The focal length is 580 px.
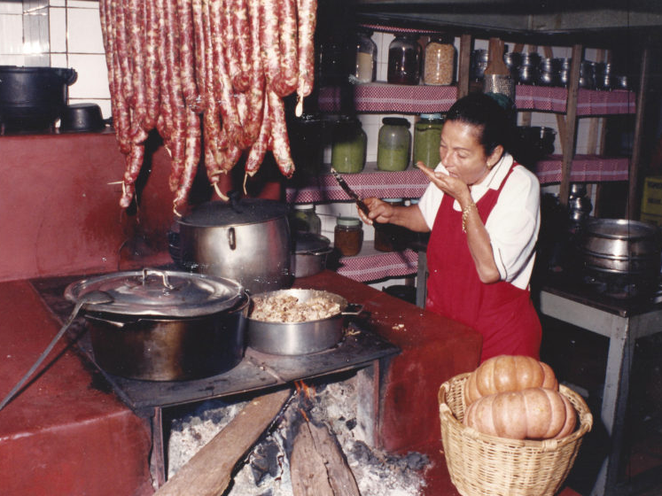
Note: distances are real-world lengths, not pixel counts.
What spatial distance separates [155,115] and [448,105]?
116 inches

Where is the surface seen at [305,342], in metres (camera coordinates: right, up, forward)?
(-0.09, -0.32, 2.00)

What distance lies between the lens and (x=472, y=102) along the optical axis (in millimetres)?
2588

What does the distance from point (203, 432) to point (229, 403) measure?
0.20m

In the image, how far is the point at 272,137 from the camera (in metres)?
2.06

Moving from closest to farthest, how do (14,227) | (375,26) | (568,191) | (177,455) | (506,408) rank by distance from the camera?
(506,408), (177,455), (14,227), (375,26), (568,191)

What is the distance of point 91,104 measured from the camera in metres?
3.12

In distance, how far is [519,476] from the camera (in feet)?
5.51

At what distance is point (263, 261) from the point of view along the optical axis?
7.80 ft

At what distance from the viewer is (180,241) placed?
7.97 feet

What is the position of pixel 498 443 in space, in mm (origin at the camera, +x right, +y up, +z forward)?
(473, -552, 1650)

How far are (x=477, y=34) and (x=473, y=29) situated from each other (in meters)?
1.07

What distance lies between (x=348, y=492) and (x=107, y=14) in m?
2.18

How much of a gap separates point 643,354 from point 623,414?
1.37 m

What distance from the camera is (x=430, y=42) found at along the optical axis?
470cm

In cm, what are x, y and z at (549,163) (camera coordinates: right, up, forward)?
(203, 78, 542)

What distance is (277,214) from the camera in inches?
94.6

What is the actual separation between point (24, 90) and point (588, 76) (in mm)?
4931

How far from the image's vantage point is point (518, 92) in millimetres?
4959

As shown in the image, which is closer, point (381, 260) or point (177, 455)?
point (177, 455)

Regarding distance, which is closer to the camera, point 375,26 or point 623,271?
point 623,271

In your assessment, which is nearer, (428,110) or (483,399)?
(483,399)

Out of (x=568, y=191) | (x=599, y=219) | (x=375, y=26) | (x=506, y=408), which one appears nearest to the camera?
(x=506, y=408)
